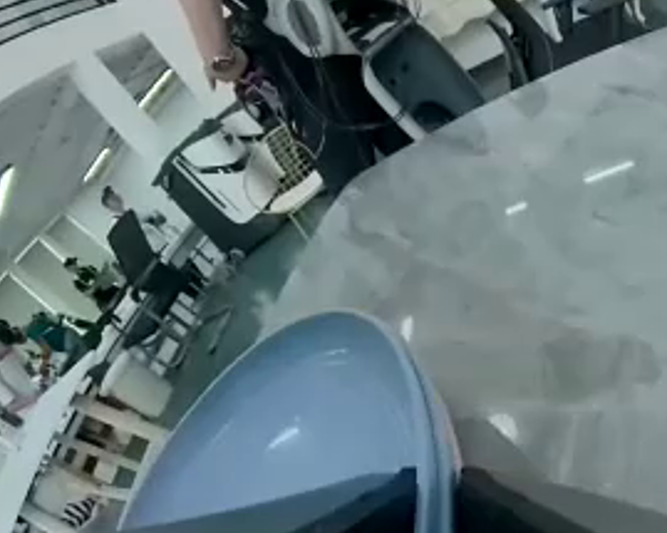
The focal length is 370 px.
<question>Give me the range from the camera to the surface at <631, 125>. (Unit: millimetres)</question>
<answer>From the lens, the surface at <631, 125> is about 216 mm away.</answer>
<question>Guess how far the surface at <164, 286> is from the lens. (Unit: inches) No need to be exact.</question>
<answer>The range from the camera to the surface at <164, 286> is 100 in.</answer>
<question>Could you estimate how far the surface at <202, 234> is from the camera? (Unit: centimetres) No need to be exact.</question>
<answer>The distance between the lens and the surface at <202, 234> is 374 cm.</answer>
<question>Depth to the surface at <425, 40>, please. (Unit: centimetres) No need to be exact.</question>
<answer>The depth of the surface at <425, 40> is 93 cm.</answer>
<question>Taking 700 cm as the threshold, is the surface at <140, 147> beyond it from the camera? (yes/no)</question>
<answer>No.</answer>
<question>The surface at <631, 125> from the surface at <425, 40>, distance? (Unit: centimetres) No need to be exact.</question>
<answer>The segment joining the surface at <631, 125> and the surface at <425, 40> has a length of 88 cm.</answer>
